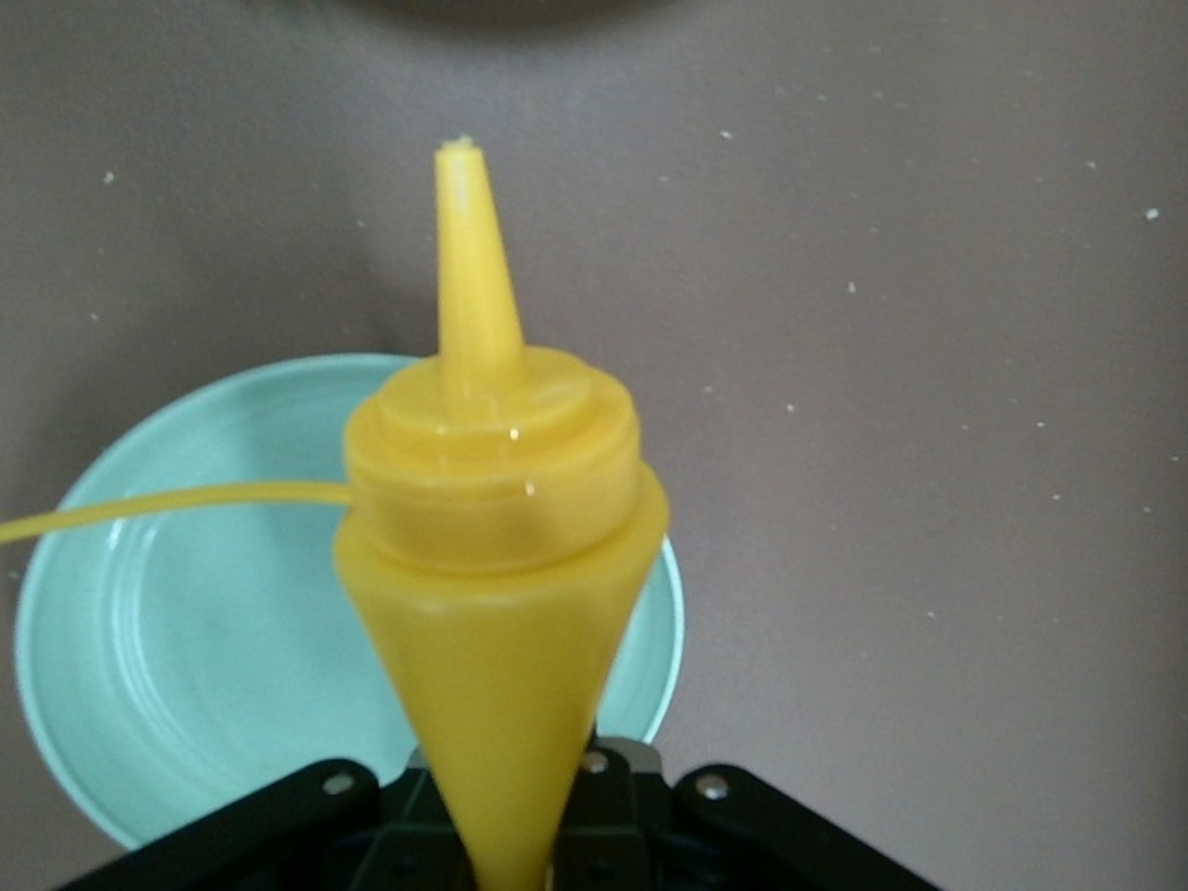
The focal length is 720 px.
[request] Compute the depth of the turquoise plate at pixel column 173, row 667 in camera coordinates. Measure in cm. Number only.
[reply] 23.3
